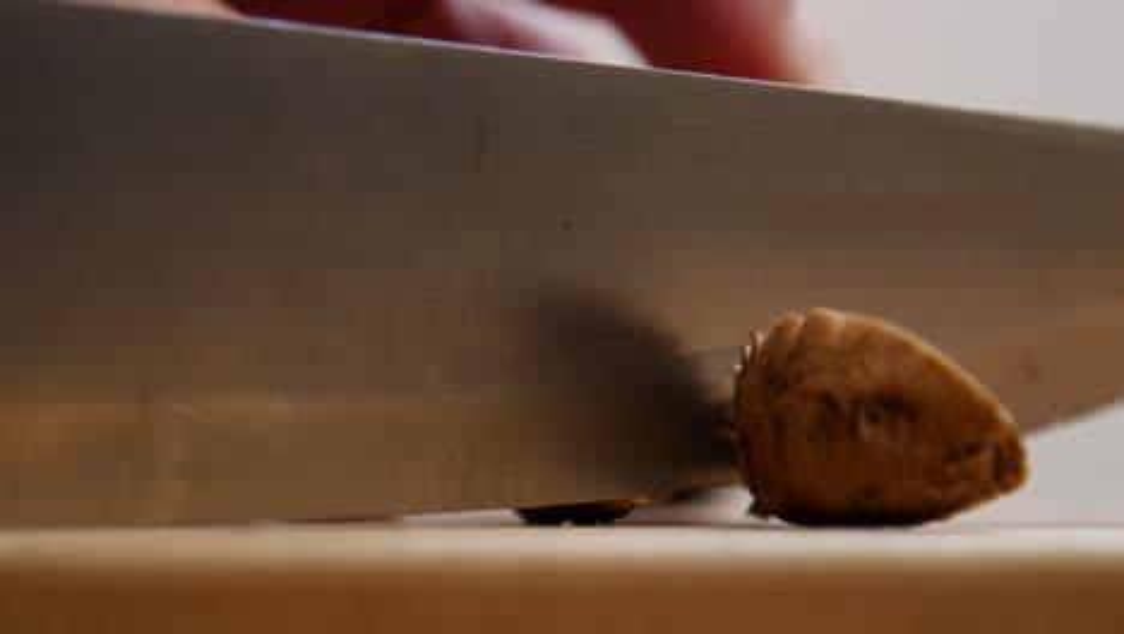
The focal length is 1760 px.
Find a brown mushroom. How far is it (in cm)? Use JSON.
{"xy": [865, 426], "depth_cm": 14.8}
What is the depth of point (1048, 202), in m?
0.19
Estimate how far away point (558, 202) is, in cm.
16.9
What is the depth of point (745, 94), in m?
0.17
